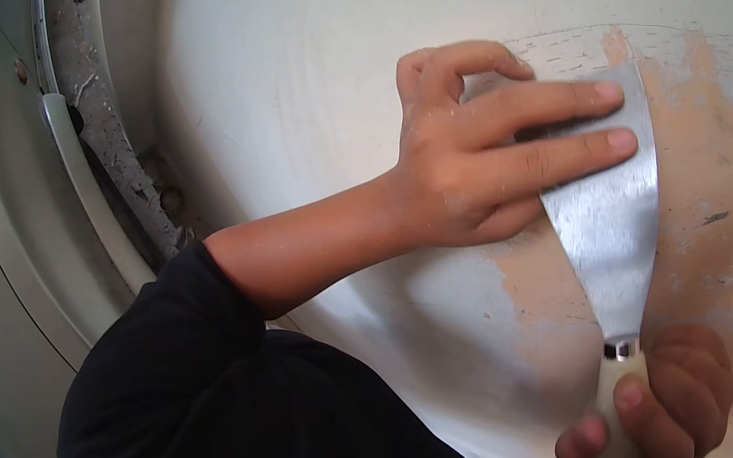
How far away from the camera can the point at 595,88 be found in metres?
0.101

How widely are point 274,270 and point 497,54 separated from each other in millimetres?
211

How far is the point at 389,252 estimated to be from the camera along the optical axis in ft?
0.722

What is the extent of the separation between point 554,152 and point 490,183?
1.22 inches

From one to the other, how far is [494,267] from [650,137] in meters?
0.181

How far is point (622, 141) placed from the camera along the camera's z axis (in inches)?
3.81

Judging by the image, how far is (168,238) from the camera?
127.3cm

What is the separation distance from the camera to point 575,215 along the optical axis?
12.1 centimetres

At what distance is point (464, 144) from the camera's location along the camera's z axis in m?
0.135

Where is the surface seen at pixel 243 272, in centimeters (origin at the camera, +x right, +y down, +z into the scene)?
(-10.1, 3.5, 25.0)

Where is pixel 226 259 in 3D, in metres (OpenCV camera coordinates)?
(-0.117, 0.026, 0.252)

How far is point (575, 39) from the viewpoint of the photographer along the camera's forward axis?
10.7cm

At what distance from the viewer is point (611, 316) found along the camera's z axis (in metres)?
0.105

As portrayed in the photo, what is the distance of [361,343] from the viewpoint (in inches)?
29.67

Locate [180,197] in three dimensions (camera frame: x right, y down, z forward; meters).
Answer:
(-0.840, -0.125, 1.272)

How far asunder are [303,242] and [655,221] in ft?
0.721

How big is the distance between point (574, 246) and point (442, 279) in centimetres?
21.3
